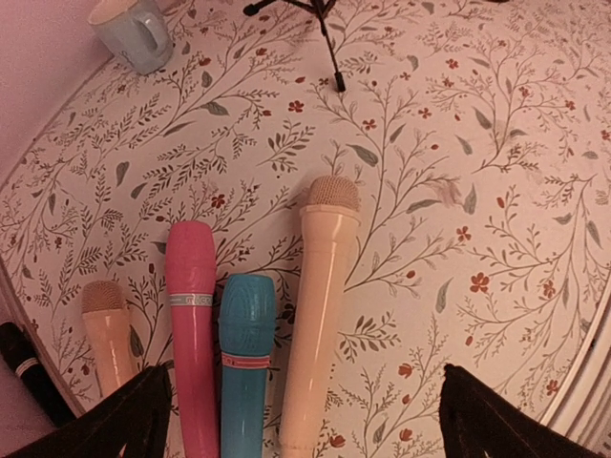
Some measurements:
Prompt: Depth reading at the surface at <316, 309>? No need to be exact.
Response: 0.23 meters.

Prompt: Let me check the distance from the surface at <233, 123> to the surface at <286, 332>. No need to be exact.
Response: 0.22 meters.

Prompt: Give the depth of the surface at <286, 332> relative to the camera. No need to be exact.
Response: 0.26 meters.

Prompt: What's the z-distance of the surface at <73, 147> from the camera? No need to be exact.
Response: 0.36 meters.

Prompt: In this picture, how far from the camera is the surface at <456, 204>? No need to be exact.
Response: 0.28 meters.

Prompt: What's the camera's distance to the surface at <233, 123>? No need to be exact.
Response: 0.33 meters.

